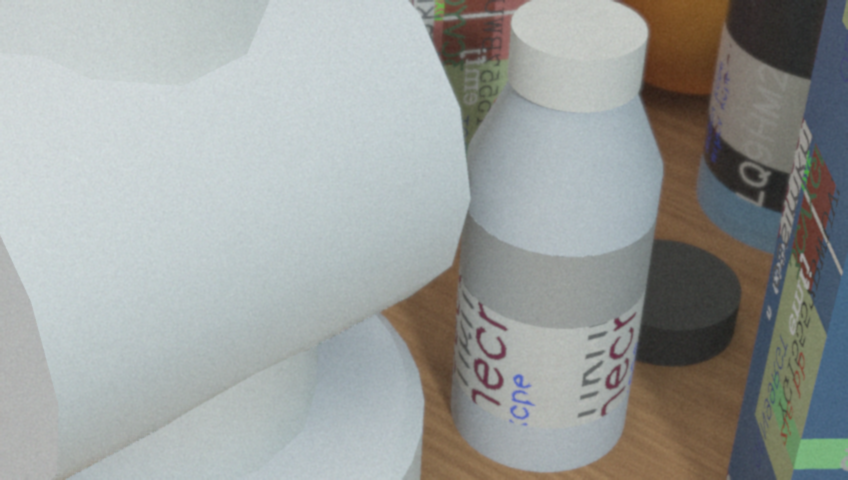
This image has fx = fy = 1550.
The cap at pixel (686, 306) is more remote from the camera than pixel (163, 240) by 149 millimetres.
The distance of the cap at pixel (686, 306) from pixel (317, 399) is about 119 millimetres.
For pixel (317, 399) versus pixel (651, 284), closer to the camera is pixel (317, 399).
